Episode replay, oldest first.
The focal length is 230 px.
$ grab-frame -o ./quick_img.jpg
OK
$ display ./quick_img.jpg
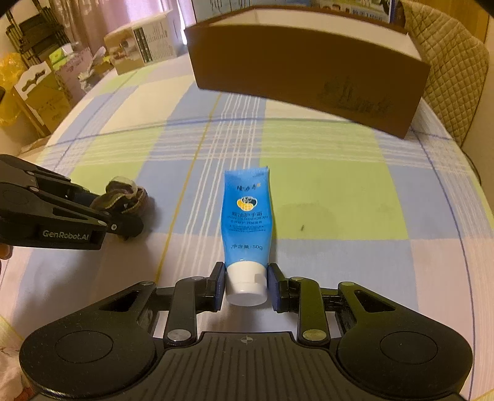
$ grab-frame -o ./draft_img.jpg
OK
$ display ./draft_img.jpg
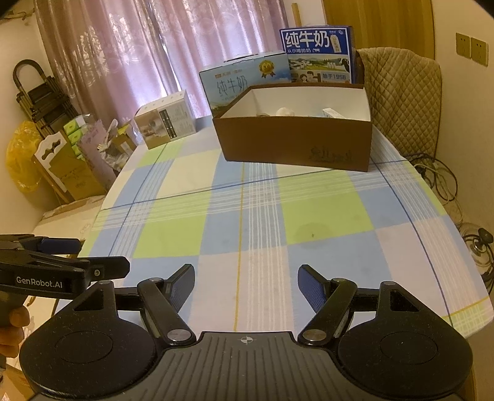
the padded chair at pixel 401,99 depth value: 674 mm
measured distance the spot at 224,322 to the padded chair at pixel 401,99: 956 mm
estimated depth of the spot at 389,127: 757 mm
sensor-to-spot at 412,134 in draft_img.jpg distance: 765 mm
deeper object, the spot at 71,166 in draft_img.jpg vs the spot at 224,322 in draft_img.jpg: the spot at 71,166 in draft_img.jpg
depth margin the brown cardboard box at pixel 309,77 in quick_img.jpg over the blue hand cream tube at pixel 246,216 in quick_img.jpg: 89 mm
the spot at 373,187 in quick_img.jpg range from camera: 214 mm
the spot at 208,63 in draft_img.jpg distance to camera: 1368 mm
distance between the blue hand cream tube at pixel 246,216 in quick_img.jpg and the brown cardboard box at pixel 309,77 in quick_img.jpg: 215 mm
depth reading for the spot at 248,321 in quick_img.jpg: 159 mm
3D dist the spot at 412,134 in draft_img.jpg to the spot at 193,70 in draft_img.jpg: 1436 mm
